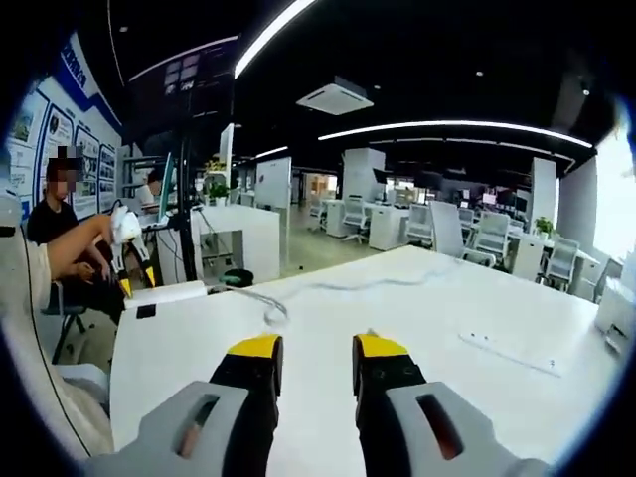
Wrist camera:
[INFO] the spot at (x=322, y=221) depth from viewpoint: 15.5 ft.
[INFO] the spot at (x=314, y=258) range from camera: 9.9 ft.
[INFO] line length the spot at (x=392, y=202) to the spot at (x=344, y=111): 7.3 ft.
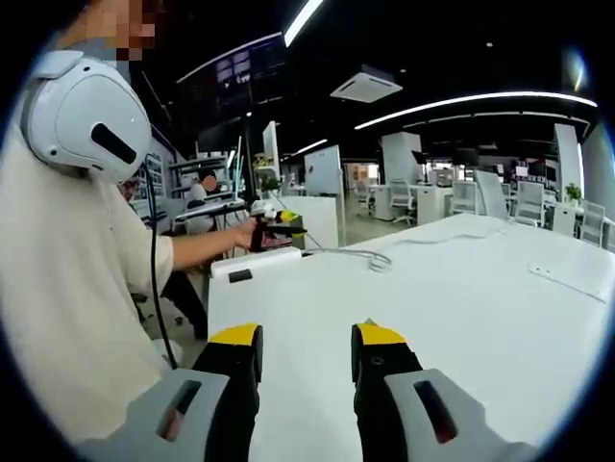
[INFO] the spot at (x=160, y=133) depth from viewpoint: 9.9 ft.
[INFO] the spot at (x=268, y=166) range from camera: 10.4 ft.
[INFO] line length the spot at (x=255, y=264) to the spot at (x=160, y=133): 14.5 ft.
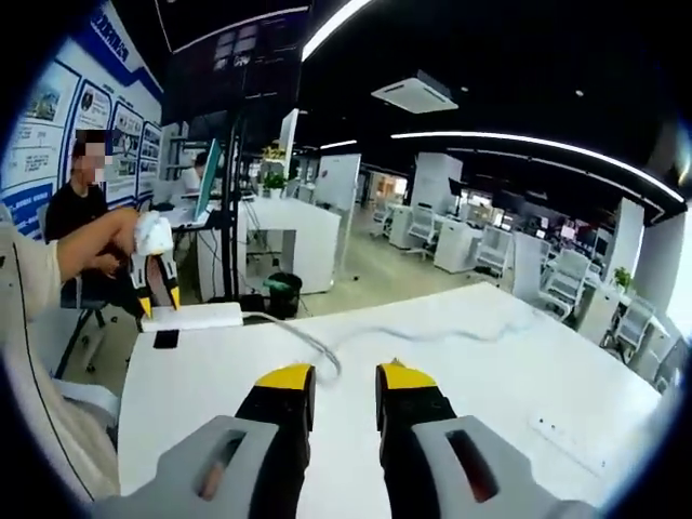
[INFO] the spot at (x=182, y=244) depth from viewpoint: 9.0 ft.
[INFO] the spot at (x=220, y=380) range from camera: 0.9 ft.
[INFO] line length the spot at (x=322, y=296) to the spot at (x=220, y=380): 6.0 ft.
